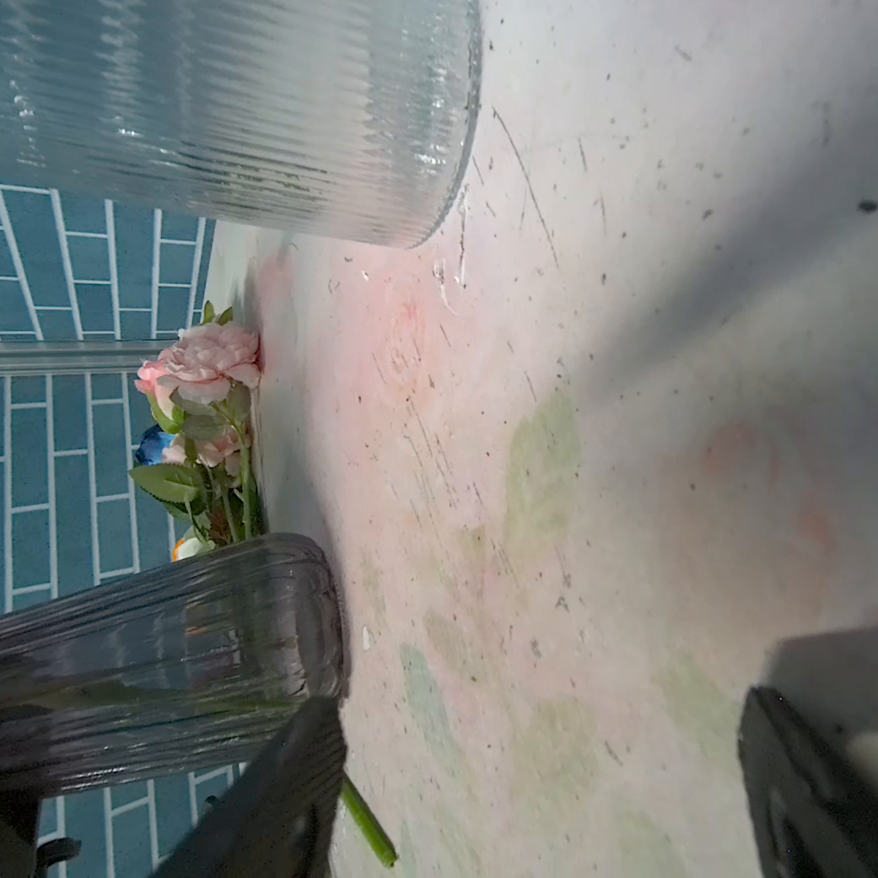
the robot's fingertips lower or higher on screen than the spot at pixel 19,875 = higher
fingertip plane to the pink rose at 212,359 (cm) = 31.4
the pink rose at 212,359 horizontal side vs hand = left
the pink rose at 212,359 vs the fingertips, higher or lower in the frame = higher
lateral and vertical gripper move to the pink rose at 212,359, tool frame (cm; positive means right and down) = [-23.0, 8.0]
